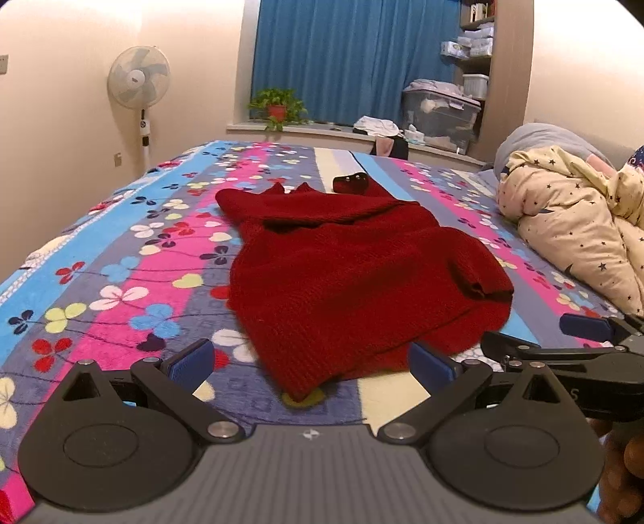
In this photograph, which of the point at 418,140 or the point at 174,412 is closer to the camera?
the point at 174,412

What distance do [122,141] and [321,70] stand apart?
5.728ft

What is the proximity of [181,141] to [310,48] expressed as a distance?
139.2 centimetres

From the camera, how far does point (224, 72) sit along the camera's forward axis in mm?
1671

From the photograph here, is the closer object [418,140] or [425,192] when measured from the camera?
[425,192]

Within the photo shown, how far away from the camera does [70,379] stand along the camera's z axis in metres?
0.067

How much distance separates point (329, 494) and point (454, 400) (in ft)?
0.147

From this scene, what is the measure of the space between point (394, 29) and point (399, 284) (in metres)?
2.735

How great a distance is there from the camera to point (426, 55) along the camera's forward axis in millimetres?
2132

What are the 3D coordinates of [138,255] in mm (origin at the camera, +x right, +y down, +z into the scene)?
(-302, -25, 455)

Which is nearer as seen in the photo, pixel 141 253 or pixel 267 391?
pixel 267 391

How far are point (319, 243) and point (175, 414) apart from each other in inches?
17.60

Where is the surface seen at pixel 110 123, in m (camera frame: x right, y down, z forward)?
(-1.370, -0.983, 1.492)

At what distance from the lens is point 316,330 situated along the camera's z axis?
1.004ft

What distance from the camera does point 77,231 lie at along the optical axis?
48.5 cm

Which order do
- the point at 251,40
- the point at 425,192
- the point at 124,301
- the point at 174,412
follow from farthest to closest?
the point at 251,40, the point at 425,192, the point at 124,301, the point at 174,412

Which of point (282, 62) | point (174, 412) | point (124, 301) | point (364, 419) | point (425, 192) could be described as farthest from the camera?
point (282, 62)

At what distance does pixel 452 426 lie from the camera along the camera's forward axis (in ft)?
0.189

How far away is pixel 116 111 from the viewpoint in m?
1.506

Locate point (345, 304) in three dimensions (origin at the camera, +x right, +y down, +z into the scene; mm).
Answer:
(37, 41, 356)

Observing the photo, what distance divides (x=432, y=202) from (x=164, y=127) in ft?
6.118

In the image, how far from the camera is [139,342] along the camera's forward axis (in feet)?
0.971

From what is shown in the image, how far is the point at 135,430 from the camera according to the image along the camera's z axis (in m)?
0.052
